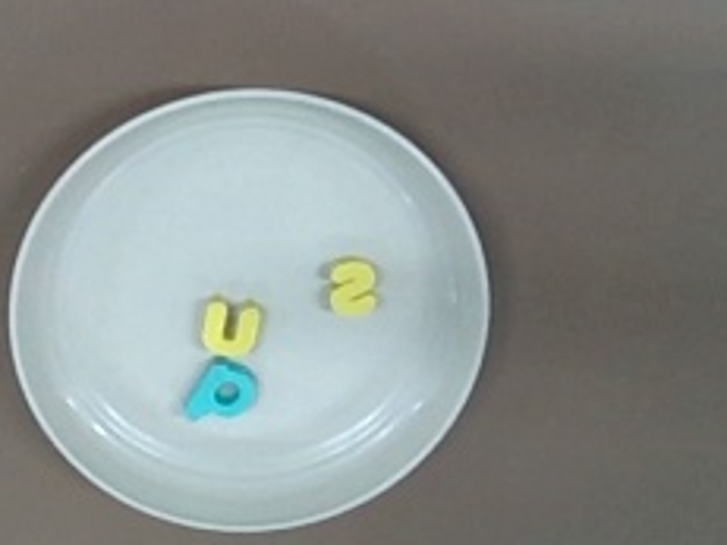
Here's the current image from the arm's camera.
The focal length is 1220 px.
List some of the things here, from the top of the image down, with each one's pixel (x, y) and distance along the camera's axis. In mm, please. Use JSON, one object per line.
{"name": "white plate", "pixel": [363, 259], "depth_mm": 517}
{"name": "yellow letter", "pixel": [354, 285], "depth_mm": 514}
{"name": "yellow letter", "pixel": [234, 332], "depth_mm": 523}

